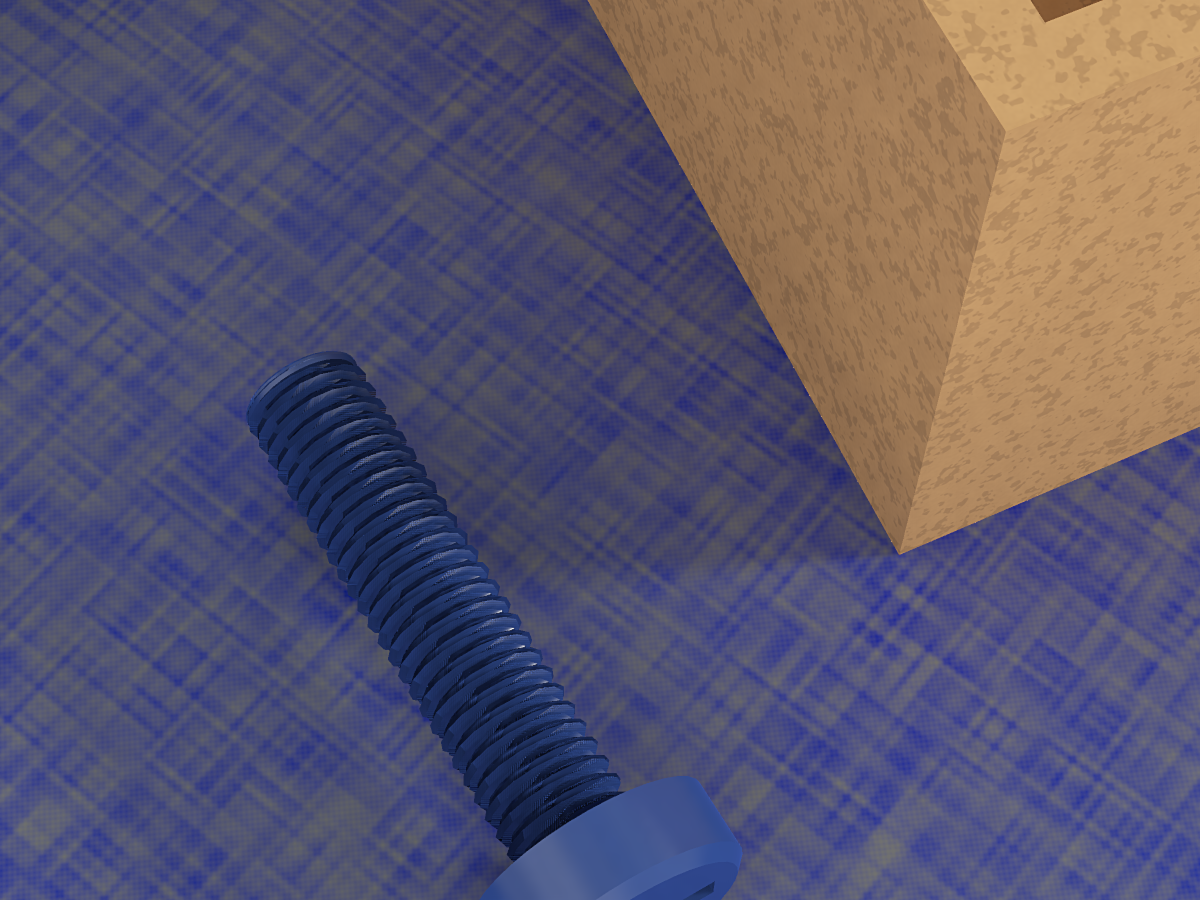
Question: closest to cam between the point at (906, 110) and the point at (162, 22)?
Answer: the point at (906, 110)

Question: From where this photo was taken, how far away is the bolt at (477, 659) in cm? Roughly is fine. Spell it out.
Answer: thirty-nine centimetres

Question: How far does the bolt at (477, 659) sit from the point at (785, 302) in cm? Roughly is fine. Spell it out.
Answer: eight centimetres

